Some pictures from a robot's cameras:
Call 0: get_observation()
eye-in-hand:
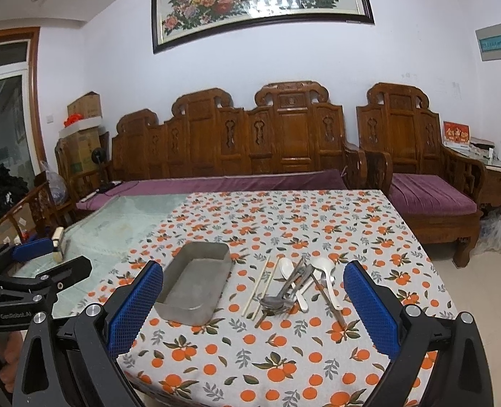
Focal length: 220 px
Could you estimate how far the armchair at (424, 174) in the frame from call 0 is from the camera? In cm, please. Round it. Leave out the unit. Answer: 122
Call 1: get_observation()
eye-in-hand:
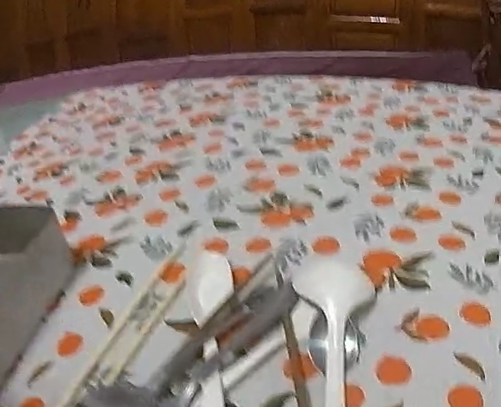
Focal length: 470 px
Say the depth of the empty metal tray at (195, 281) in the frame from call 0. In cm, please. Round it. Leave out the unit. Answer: 47
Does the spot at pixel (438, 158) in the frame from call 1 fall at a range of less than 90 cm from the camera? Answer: yes
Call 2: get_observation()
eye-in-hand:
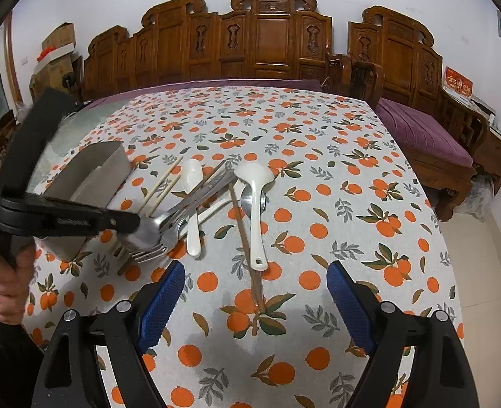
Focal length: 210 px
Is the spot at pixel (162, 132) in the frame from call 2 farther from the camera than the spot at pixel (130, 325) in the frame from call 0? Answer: yes
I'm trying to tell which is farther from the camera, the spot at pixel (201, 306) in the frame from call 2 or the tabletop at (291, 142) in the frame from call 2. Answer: tabletop at (291, 142) in the frame from call 2
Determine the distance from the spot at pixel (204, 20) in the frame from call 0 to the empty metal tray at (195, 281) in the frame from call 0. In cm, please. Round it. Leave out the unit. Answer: 186
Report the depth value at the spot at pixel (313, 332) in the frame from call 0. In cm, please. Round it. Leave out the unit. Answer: 32
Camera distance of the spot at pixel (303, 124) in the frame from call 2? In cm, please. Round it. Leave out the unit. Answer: 41
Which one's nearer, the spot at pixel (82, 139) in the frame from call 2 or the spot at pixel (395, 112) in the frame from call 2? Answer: spot at pixel (82, 139) in the frame from call 2
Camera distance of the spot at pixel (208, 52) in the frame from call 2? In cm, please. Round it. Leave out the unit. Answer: 108
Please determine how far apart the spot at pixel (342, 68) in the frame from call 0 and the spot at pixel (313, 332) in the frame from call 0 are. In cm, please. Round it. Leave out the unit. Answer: 159
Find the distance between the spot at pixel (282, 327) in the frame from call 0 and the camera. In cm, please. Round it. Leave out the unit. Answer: 34
